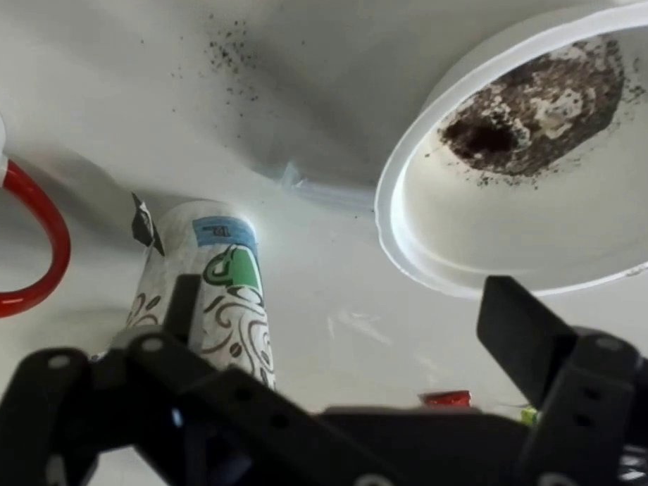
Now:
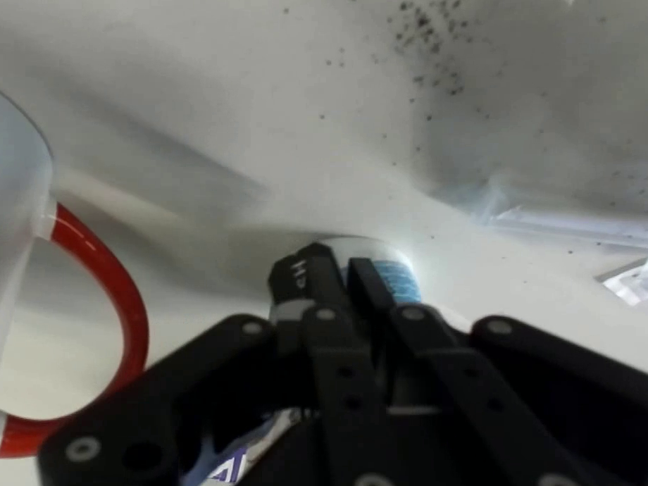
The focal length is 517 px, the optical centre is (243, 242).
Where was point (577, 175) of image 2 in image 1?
[342, 159]
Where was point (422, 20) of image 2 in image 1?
[224, 53]
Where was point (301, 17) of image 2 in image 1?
[152, 46]
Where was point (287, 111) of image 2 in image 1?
[151, 105]
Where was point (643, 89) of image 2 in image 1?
[362, 104]
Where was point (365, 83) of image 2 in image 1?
[197, 90]
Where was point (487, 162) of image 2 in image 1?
[284, 147]
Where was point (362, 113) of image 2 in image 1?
[199, 109]
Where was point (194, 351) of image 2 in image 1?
on the gripper
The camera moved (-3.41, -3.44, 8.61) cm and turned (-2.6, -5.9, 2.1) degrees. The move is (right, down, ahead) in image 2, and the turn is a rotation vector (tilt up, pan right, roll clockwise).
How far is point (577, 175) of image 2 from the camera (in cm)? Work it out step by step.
In image 1: (342, 159)
Lens distortion: small
Corrected for the turn = (342, 159) rotated by (2.6, 5.9, -2.1) degrees = (396, 128)
Shift in x = 396 − 577 = -181 px
Pixels from centre = 396 − 243 = 153 px
Depth = (focal length × move right − pixels from centre × move ahead) ÷ shift = (517 × (-3.41) − 153 × 8.61) ÷ (-181) = (-1762.97 − 1317.33) ÷ (-181) = -3080.3 ÷ (-181) = 17.0 cm
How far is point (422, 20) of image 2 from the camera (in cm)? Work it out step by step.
In image 1: (224, 53)
Lens distortion: small
Corrected for the turn = (224, 53) rotated by (2.6, 5.9, -2.1) degrees = (270, 26)
Shift in x = 270 − 422 = -152 px
Pixels from centre = 270 − 243 = 27 px
Depth = (focal length × move right − pixels from centre × move ahead) ÷ shift = (517 × (-3.41) − 27 × 8.61) ÷ (-152) = (-1762.97 − 232.47) ÷ (-152) = -1995.44 ÷ (-152) = 13.1 cm
